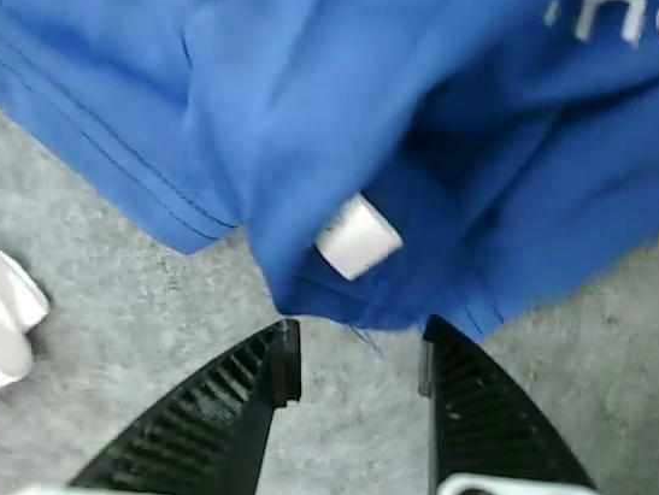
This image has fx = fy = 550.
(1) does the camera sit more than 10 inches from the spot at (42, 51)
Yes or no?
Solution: no
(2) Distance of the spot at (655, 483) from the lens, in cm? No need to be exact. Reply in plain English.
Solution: Along the camera's viewing axis, the spot at (655, 483) is 16 centimetres out.
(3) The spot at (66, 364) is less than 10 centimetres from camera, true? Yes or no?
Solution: no
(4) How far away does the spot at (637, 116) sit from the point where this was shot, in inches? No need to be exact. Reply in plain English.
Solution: The spot at (637, 116) has a depth from the camera of 6 inches.
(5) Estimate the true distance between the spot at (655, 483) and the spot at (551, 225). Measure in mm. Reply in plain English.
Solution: The Euclidean distance from the spot at (655, 483) to the spot at (551, 225) measures 84 millimetres.
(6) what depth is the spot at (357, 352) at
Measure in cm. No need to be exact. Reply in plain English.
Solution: In camera coordinates, the spot at (357, 352) has a depth of 17 centimetres.
